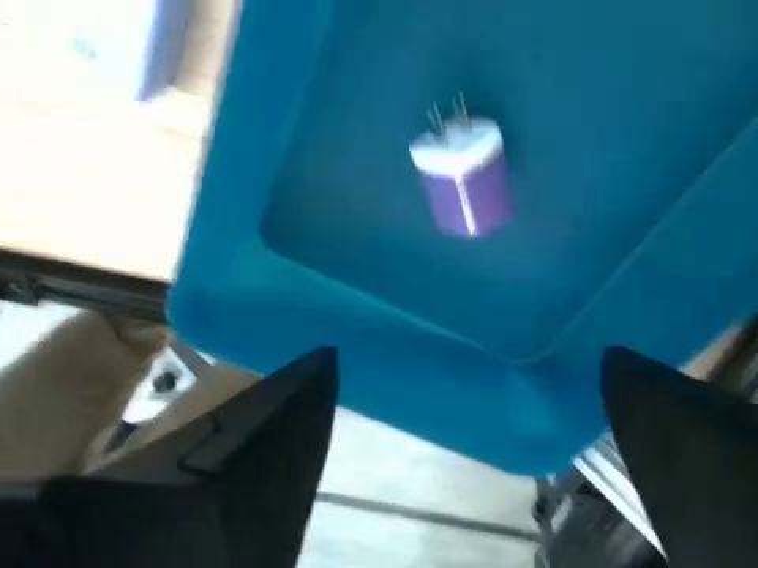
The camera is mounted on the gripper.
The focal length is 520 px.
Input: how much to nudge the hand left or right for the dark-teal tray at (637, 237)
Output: Around 8.5 centimetres to the right.
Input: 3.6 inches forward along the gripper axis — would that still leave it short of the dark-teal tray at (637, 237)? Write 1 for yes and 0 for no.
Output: 1
